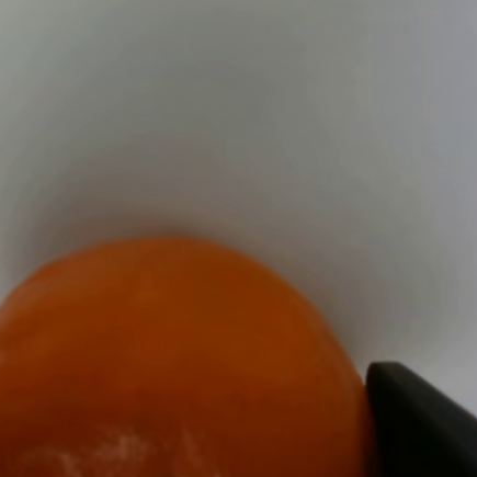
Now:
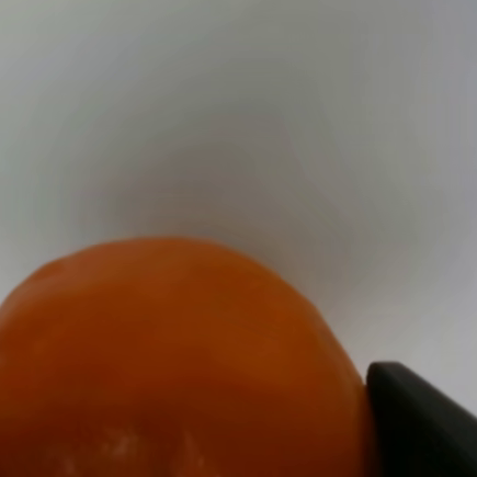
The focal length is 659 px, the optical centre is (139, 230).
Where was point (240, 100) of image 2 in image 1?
[11, 5]
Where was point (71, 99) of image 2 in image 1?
out of view
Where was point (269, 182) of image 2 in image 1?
[69, 98]
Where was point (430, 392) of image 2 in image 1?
on the gripper
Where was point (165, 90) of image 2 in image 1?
out of view
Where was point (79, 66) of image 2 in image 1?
out of view
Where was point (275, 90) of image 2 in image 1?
out of view
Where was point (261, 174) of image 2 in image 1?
[58, 91]
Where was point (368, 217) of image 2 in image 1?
[189, 117]
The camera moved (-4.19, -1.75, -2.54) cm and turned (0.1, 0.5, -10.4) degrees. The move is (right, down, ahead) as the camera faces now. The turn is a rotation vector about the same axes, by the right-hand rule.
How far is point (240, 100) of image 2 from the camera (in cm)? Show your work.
Match in image 1: (11, 5)
Lens distortion: small
With the camera's turn undone = (11, 5) rotated by (-0.1, -0.5, 10.4) degrees = (48, -14)
Disparity in x = 48 - 240 = -192 px
Pixels from centre = 48 - 139 = -91 px
Depth = (focal length * move right - pixels from centre * move ahead) / disparity = (659 * (-4.19) - (-91) * (-2.54)) / (-192) = (-2761.21 - 231.14) / (-192) = -2992.35 / (-192) = 15.6 cm
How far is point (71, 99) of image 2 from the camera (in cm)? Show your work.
Match in image 1: out of view, so can't triangulate
Depth by eye: about 16.4 cm
